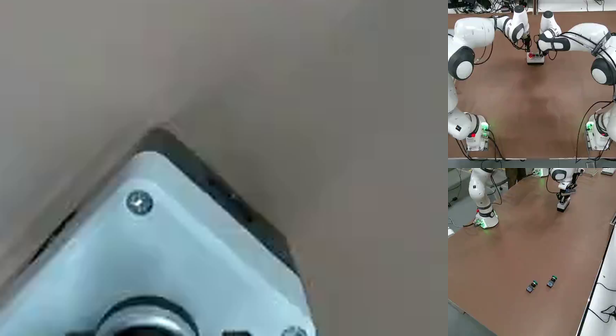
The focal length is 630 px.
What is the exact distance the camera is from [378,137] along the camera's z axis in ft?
0.757

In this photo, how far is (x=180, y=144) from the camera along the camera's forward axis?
22.6 centimetres

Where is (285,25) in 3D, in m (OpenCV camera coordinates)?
(0.021, -0.050, 0.219)

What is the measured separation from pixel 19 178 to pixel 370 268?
0.137m

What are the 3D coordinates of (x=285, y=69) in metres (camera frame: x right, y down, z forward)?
(0.022, -0.035, 0.223)

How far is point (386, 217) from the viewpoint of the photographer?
239 millimetres

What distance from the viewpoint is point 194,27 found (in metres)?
0.218

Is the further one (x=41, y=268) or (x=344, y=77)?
(x=344, y=77)

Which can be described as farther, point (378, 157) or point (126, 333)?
point (378, 157)

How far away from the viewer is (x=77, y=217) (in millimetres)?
184

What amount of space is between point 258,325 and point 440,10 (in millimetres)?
126

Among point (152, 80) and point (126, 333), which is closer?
point (126, 333)

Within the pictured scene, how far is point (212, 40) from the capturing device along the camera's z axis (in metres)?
0.220

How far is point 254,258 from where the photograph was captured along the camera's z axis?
0.591 feet

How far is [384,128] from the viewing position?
0.230 meters

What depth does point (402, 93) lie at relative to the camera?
22.7 cm

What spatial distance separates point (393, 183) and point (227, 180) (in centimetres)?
6.1

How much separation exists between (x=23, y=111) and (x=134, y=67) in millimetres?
44

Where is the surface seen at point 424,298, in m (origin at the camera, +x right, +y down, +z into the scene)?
(0.077, 0.050, 0.248)

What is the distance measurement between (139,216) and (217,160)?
2.75 inches
